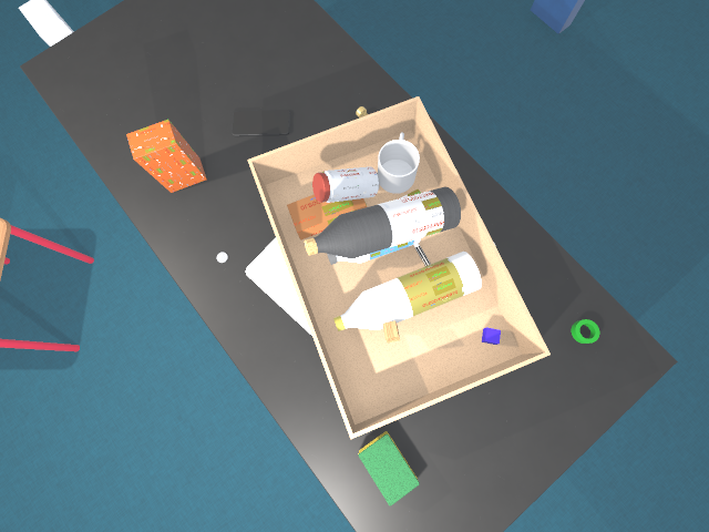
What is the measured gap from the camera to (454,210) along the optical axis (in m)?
0.804

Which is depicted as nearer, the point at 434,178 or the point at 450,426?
the point at 450,426

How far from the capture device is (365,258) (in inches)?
33.88

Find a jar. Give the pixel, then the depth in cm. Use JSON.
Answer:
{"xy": [346, 184], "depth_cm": 86.3}

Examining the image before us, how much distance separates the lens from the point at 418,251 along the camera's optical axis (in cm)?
92.1

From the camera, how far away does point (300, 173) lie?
0.989 m

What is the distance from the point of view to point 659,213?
5.816 feet

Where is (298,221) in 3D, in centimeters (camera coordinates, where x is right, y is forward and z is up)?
(-12.5, 91.0, 10.0)

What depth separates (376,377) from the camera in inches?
34.18

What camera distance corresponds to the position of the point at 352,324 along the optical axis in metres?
0.839

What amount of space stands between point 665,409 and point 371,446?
142.2cm

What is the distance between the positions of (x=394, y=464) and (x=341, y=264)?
0.428m

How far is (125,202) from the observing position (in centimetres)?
98.8

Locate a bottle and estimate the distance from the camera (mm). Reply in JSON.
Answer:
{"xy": [412, 294], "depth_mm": 821}

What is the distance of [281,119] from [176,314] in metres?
1.076

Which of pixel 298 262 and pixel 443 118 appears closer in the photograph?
pixel 298 262

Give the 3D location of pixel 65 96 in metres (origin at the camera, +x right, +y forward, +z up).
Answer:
(-0.756, 1.066, 0.442)

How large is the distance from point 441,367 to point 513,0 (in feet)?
6.783

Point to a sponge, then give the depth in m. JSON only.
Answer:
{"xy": [388, 468], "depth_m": 0.790}

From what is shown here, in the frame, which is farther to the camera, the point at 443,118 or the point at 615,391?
the point at 443,118
